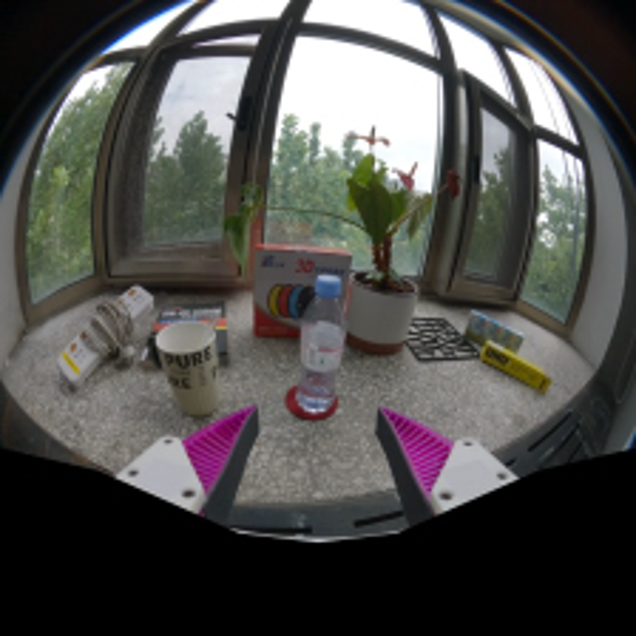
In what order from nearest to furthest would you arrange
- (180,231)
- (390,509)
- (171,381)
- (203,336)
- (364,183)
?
(390,509), (171,381), (203,336), (364,183), (180,231)

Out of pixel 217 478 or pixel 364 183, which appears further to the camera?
pixel 364 183

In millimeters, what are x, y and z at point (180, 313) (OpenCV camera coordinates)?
(-363, -9, 582)

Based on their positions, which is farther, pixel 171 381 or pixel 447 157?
pixel 447 157

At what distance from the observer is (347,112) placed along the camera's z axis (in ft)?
2.120

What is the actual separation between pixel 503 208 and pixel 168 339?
1347 millimetres

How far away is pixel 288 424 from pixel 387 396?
195 mm

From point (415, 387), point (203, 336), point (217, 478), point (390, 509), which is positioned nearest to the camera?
point (217, 478)

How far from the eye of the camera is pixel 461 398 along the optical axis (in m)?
0.433

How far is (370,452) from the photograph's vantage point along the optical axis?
320 millimetres

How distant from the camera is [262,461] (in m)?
0.290

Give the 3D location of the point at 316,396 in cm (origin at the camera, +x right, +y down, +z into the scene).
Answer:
(-0.3, 11.9, 36.2)

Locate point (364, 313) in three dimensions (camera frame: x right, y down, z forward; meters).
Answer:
(0.101, -0.007, 0.536)

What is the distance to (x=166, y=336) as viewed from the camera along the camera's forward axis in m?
0.307

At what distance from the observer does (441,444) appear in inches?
3.88

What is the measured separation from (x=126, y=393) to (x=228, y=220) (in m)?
0.376

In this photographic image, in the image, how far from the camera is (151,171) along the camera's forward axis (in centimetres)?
59.2

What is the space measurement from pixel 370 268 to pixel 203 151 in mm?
755

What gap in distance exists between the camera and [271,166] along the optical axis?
701 mm

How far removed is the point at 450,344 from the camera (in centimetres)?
63.5

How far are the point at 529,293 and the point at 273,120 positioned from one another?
1.482 meters

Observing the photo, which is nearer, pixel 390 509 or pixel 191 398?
pixel 390 509

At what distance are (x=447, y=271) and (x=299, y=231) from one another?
23.00 inches
